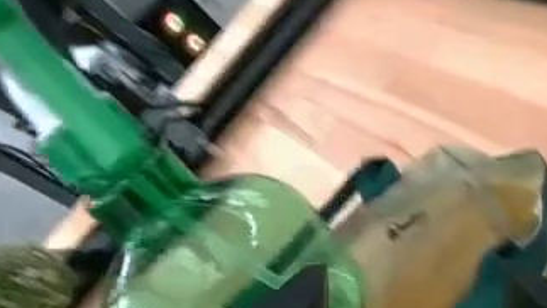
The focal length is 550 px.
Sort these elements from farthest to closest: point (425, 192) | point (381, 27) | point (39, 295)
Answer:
1. point (381, 27)
2. point (39, 295)
3. point (425, 192)

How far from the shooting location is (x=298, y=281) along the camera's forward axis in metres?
0.096

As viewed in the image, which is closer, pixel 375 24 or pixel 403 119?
pixel 403 119

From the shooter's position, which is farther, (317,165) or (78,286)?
(78,286)

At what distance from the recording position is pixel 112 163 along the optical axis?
18.2cm

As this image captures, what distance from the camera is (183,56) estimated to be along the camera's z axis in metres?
2.435

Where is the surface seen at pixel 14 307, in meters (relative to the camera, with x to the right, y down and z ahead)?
(-0.215, 0.131, 0.499)

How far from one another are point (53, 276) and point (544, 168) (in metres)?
0.439

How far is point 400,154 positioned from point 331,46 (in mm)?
222

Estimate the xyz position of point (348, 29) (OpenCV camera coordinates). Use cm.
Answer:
(9.3, -15.2, 68.2)

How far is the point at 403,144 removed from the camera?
514mm

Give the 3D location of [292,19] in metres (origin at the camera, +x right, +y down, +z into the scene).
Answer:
(0.028, -0.176, 0.747)

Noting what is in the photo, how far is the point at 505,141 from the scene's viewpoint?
438 mm

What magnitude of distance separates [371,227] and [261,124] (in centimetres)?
39.9

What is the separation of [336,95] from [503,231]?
388 millimetres

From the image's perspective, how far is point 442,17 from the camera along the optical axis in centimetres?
57.8

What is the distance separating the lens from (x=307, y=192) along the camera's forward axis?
56.5 cm

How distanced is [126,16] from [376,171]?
2.169m

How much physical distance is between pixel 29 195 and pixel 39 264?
1.747 meters

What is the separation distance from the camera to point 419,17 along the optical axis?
604mm

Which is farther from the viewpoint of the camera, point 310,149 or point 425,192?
point 310,149

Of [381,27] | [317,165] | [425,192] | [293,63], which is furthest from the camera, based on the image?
[293,63]

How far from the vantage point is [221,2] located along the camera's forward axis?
113.12 inches
